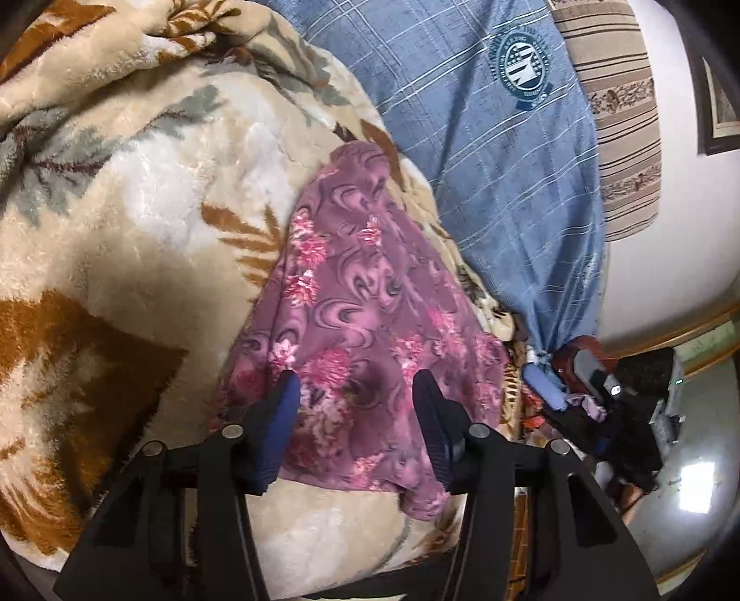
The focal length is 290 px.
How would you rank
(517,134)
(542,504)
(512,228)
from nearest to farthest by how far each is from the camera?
(542,504), (517,134), (512,228)

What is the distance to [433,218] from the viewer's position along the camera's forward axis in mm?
380

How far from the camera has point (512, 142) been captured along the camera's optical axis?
34.9cm

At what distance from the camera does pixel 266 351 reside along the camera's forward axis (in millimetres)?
125

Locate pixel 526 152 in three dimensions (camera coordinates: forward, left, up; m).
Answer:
(0.362, -0.283, 0.250)

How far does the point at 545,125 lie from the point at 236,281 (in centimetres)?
51.0

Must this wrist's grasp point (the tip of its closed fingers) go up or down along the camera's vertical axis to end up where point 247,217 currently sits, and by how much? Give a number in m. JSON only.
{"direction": "up", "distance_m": 0.086}

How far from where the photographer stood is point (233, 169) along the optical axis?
0.462 feet

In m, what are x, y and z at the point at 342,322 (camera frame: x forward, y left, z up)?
(0.143, 0.007, -0.010)

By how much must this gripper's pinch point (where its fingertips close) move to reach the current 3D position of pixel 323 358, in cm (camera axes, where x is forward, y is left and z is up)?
(0.4, 1.5, 0.8)

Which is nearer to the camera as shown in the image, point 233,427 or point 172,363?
point 233,427

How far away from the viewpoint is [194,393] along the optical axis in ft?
0.364

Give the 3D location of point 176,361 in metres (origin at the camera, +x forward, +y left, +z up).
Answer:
(0.108, 0.081, -0.026)

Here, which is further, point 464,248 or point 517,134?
point 464,248

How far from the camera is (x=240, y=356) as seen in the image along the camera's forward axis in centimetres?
12.4

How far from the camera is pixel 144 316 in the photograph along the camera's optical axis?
9.9cm

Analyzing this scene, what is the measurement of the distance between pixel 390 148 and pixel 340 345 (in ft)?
1.000

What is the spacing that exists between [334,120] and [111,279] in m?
0.257

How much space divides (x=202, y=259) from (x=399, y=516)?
0.216 metres

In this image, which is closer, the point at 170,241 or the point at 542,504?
the point at 542,504

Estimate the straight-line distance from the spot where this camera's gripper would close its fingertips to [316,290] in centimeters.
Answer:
4.7

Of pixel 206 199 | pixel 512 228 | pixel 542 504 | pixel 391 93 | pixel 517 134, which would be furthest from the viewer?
pixel 512 228

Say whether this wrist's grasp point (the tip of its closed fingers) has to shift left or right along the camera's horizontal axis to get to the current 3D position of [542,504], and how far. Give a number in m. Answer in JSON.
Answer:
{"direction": "right", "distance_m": 0.049}

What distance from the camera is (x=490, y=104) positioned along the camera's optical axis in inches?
11.99

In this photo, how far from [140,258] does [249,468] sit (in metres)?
0.100

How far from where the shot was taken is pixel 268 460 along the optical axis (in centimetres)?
7.0

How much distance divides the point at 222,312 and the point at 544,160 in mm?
532
